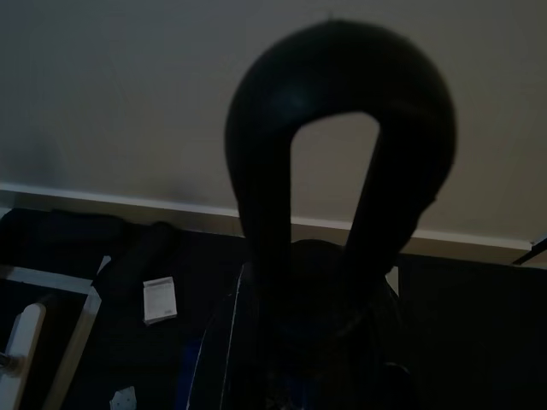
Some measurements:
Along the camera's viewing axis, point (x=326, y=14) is 35 cm out.
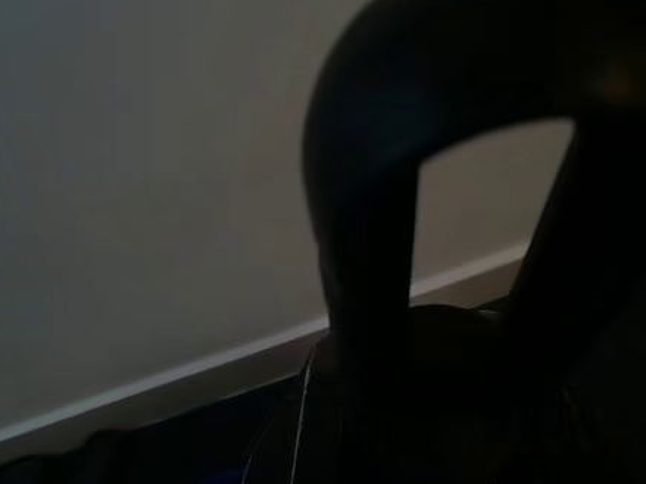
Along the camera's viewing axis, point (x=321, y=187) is 5 cm out.
